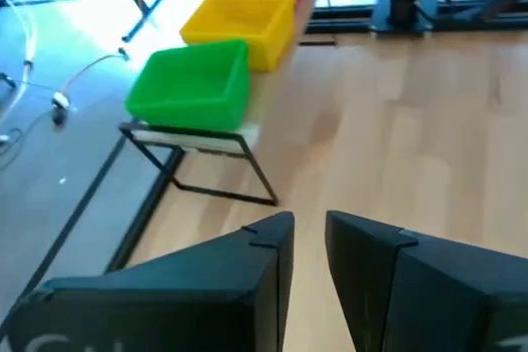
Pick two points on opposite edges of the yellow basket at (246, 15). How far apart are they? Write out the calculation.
Actual size ≈ 17.2 cm
Edges: (180, 31), (293, 31)
Size in the image = 293 - 180 = 113 px
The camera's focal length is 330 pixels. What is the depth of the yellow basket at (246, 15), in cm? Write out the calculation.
Depth = focal length * actual size / size in the image = 330 * 17.2 / 113 = 50.2 cm
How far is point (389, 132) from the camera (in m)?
0.56
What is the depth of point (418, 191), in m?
0.49
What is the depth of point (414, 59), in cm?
64.5
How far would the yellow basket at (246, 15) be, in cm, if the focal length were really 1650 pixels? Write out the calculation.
Depth = focal length * actual size / size in the image = 1650 * 17.2 / 113 = 251.2 cm
